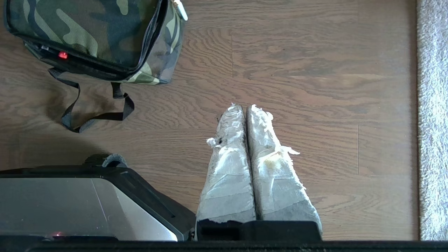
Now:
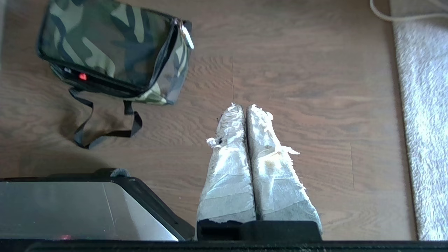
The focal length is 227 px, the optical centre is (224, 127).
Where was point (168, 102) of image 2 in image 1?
[161, 81]
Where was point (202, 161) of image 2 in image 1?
[200, 145]
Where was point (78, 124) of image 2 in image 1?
[66, 105]
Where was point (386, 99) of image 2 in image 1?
[400, 78]
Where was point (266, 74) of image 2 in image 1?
[269, 49]
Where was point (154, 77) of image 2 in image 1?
[142, 57]
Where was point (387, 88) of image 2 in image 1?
[403, 64]
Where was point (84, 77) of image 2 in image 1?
[64, 56]
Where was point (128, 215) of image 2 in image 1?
[121, 212]
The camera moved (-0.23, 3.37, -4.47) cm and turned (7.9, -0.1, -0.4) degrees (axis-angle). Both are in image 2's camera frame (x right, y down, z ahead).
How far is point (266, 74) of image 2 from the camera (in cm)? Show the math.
Match in image 1: (269, 49)
Lens distortion: small
Corrected for the turn = (269, 49) rotated by (-7.9, 0.1, 0.4) degrees = (268, 83)
Disparity in y = 83 - 74 = 9 px, too small to triangulate
Depth ≈ 64.6 cm
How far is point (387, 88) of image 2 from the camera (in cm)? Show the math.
Match in image 1: (403, 64)
Lens distortion: small
Corrected for the turn = (403, 64) rotated by (-7.9, 0.1, 0.4) degrees = (399, 98)
Disparity in x = 399 - 387 = 12 px
Pixels from centre = 399 - 224 = 175 px
Depth = (focal length * move right - pixels from centre * move ahead) / disparity = (227 * (-0.23) - 175 * (-4.47)) / 12 = (-52.21 - (-782.25)) / 12 = 730.04 / 12 = 60.8 cm
